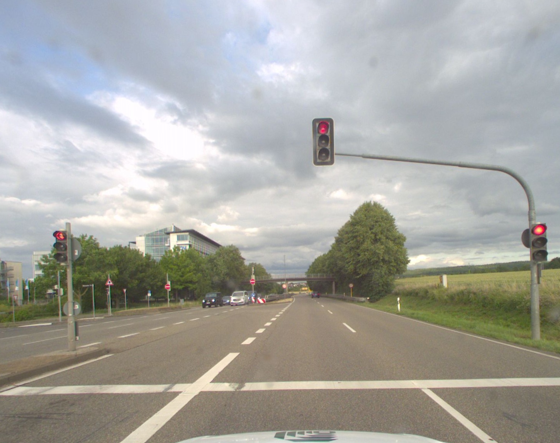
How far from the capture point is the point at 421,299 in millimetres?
32051

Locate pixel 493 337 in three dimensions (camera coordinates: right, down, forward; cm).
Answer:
(660, 348, 1079)

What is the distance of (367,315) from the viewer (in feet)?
72.2

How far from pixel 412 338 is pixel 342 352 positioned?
3.47 meters

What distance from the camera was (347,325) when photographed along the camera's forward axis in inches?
619

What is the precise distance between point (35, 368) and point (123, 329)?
37.8 feet

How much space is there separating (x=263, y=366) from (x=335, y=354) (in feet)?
6.66

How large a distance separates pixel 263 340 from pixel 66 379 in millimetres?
5848

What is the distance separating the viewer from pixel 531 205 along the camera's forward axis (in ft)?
36.9

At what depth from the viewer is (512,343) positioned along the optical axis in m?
9.50

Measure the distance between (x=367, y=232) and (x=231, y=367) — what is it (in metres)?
43.4

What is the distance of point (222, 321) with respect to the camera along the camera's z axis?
19.8 meters

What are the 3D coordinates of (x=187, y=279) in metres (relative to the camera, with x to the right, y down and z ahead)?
(-19.12, 12.02, 78.59)

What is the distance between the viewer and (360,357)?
802cm

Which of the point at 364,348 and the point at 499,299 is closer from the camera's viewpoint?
the point at 364,348

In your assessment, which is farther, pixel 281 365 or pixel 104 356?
pixel 104 356

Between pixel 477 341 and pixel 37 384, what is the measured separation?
10698 mm

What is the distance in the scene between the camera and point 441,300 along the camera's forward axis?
2755cm

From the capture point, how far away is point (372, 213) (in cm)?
5003

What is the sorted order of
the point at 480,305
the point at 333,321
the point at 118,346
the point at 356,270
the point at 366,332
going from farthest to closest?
1. the point at 356,270
2. the point at 480,305
3. the point at 333,321
4. the point at 366,332
5. the point at 118,346

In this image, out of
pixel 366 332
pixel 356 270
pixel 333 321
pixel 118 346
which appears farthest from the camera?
pixel 356 270

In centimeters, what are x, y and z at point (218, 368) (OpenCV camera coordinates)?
(-124, 290, 725)

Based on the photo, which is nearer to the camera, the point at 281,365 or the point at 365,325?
the point at 281,365
